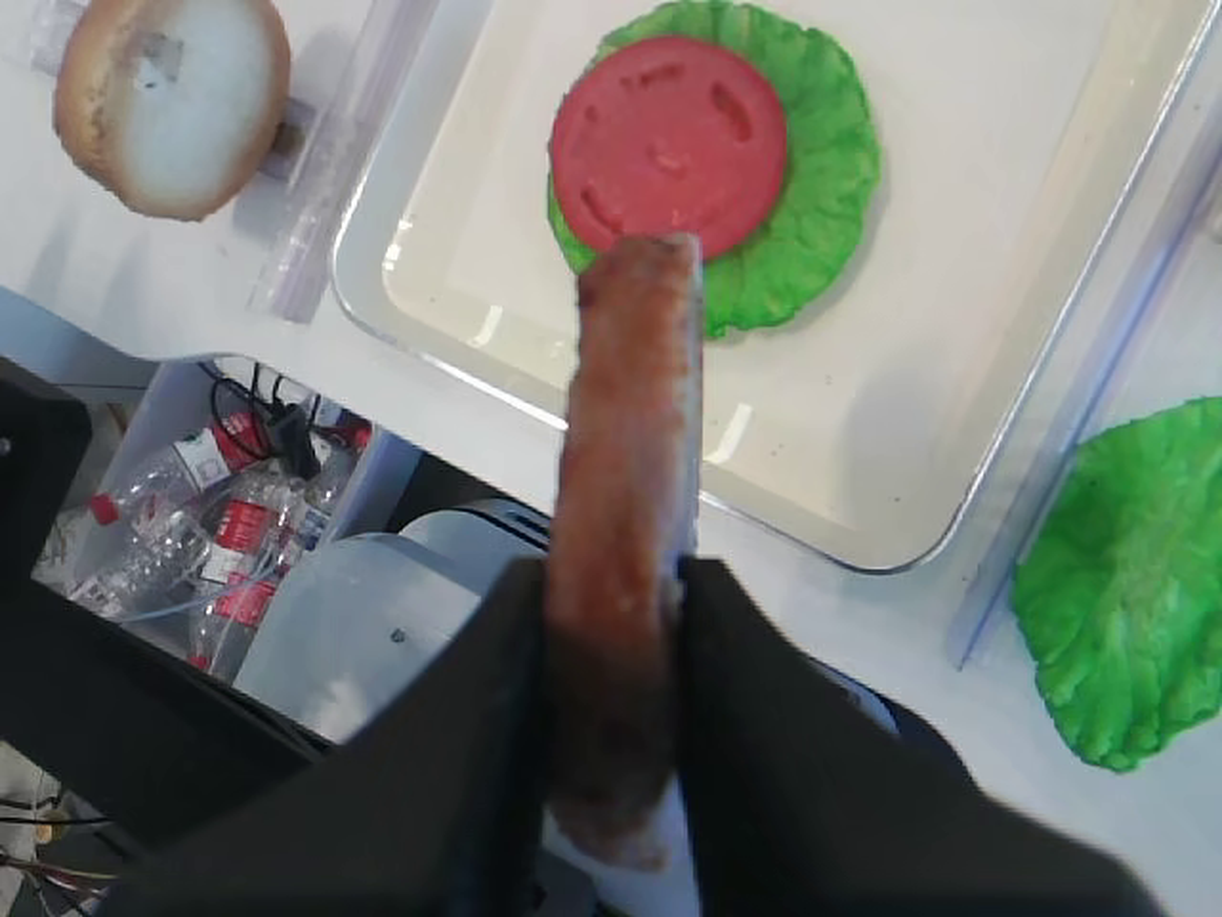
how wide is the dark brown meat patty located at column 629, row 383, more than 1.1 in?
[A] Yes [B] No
[B]

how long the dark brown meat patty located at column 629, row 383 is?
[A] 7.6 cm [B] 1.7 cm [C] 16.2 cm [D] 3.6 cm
[A]

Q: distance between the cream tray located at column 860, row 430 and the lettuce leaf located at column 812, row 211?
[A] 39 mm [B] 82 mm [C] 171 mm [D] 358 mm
[B]

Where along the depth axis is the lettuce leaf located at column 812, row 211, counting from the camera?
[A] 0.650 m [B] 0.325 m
[B]

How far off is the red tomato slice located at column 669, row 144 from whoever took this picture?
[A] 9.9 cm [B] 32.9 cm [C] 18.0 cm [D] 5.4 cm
[B]

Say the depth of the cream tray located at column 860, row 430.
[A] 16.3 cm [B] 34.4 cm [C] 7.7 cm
[B]

